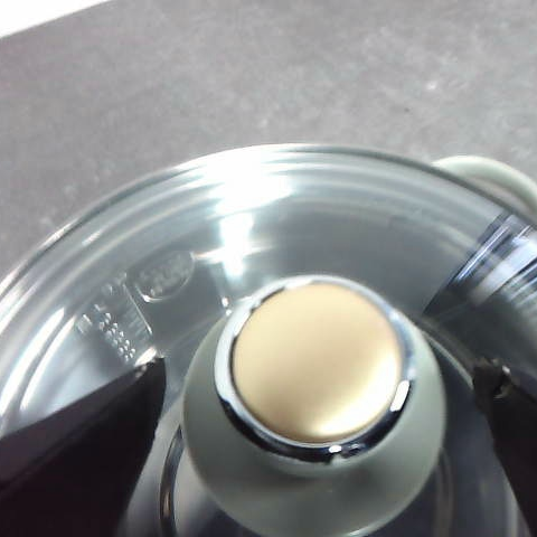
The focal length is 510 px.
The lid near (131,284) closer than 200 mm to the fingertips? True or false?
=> True.
